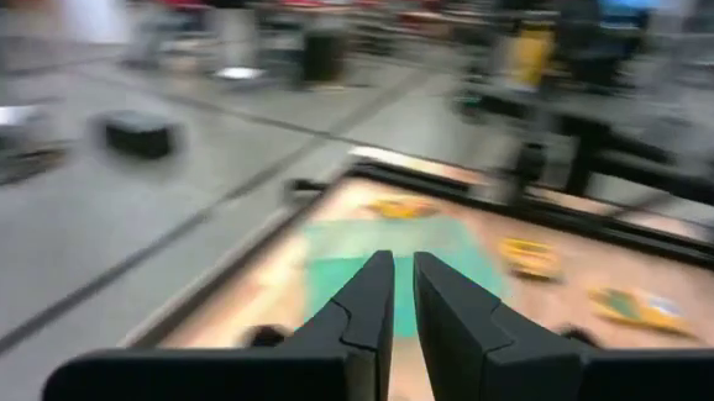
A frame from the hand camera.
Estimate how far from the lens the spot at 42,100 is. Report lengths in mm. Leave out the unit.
2834
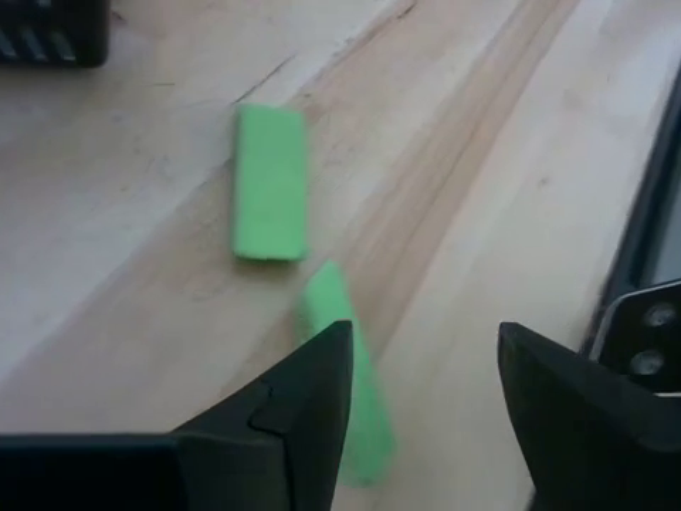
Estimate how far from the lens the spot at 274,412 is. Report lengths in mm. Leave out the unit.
65
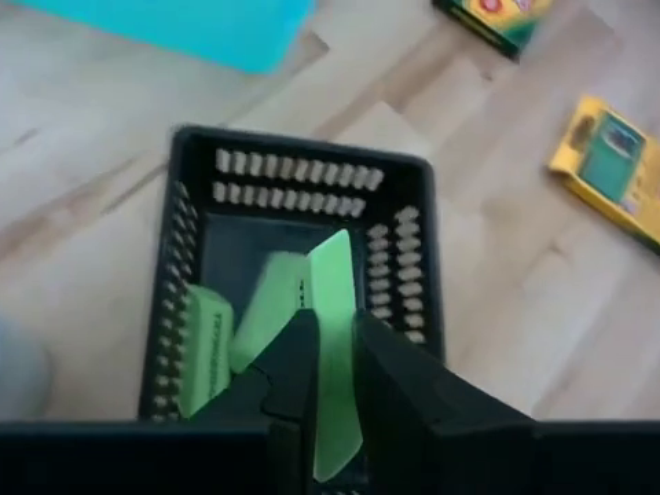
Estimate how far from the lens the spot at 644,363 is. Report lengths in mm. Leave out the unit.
269
